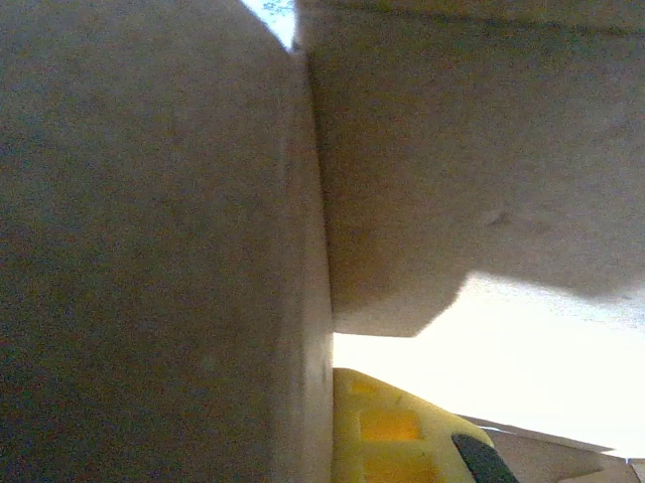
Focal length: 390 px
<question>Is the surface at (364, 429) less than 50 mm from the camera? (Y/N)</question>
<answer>N</answer>
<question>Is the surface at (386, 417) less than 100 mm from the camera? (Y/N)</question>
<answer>Y</answer>
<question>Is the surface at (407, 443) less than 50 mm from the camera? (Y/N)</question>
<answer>N</answer>
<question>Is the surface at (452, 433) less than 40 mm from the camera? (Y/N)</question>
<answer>N</answer>
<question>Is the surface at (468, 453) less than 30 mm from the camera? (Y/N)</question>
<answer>N</answer>
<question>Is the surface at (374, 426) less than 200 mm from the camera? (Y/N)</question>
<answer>Y</answer>
